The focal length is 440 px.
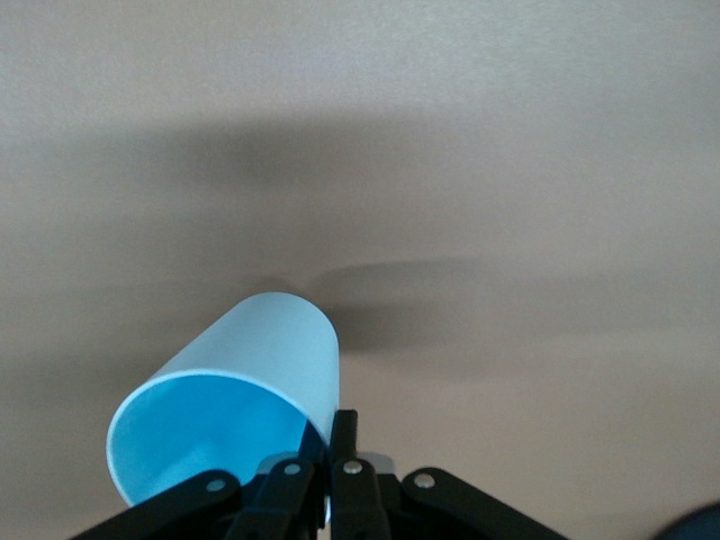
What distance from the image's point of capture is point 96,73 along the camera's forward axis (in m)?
0.201

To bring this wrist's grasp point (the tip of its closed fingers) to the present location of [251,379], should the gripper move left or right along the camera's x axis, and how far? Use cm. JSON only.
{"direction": "left", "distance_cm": 2.4}

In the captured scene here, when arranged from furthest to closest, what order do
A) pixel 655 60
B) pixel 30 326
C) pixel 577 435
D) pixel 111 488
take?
pixel 111 488 → pixel 577 435 → pixel 30 326 → pixel 655 60

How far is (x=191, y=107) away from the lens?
20.6cm

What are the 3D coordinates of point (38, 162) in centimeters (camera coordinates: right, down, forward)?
(-16.3, -5.5, 21.7)

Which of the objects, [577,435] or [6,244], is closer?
[6,244]

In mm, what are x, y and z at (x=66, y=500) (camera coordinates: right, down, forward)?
(-211, 163, 307)

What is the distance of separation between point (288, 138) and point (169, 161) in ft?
0.201

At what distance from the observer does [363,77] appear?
0.199 meters

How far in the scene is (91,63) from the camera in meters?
0.199

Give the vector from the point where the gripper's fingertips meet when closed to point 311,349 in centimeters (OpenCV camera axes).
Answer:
(-1.0, -2.8, 1.5)

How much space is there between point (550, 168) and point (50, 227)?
10.29 inches

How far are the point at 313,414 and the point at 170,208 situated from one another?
0.472 ft

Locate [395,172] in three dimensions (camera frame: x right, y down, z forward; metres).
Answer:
(0.016, -0.049, 0.216)

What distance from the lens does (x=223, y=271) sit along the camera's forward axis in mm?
238

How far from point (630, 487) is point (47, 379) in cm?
38.7

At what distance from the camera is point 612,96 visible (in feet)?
0.657

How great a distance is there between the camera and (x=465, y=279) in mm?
237

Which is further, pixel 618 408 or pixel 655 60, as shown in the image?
pixel 618 408

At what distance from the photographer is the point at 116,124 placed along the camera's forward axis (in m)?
0.209

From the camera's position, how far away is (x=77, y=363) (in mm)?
263

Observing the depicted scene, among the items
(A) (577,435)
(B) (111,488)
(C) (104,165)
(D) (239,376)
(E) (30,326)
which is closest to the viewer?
(D) (239,376)

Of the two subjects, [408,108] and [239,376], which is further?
[408,108]

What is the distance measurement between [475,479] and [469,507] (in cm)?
22.0

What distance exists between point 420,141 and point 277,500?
0.166 m

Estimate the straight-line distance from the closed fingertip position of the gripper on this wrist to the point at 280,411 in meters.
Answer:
0.060

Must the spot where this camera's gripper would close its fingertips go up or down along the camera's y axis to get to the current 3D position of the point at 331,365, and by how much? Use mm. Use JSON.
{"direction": "up", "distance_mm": 20}
